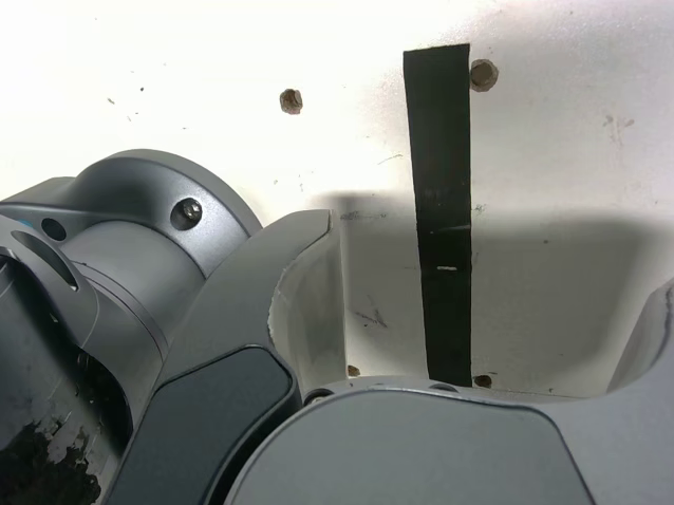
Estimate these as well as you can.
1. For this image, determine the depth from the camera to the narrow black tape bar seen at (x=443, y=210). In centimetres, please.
15.4cm.
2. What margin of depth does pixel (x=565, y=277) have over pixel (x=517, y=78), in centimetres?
3.0cm.
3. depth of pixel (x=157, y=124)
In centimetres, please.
16.5cm.
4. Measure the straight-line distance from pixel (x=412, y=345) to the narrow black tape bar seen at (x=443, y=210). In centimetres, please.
7.1cm.
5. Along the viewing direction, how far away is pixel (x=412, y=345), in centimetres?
19.3cm.
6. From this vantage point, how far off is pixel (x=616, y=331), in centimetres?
16.2cm.
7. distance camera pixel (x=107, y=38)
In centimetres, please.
15.2cm.
